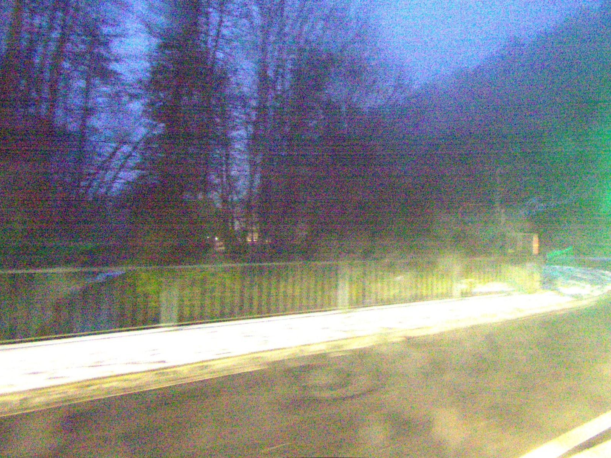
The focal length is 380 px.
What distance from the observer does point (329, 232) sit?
16465mm

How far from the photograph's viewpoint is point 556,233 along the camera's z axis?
4857 centimetres

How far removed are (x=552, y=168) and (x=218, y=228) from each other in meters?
56.7

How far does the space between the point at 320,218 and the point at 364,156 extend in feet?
11.5

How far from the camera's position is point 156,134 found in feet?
53.8

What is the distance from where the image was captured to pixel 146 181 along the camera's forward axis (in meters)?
16.5

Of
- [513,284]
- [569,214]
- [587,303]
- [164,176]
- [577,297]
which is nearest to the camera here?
[587,303]

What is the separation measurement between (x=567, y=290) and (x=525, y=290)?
160cm

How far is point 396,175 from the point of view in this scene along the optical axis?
16753mm

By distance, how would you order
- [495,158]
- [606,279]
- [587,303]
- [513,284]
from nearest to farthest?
1. [587,303]
2. [513,284]
3. [606,279]
4. [495,158]

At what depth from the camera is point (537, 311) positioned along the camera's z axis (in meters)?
7.64

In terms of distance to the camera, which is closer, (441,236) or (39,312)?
(441,236)

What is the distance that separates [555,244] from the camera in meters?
46.7

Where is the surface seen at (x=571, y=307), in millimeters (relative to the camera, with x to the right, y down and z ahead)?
(5721, 1626, 7707)

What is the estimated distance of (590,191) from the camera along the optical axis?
5004cm

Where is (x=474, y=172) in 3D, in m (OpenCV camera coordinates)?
(8.69, -2.80, 18.82)

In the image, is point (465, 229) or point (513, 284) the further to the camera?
point (465, 229)

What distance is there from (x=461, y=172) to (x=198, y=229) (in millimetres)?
13469

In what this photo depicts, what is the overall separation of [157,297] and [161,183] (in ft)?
22.2

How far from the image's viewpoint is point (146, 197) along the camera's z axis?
16624mm

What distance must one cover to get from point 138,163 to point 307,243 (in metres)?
7.81

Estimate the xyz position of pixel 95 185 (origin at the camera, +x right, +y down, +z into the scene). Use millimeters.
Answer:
(-17013, -3391, 31771)

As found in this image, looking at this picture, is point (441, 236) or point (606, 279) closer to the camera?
point (606, 279)
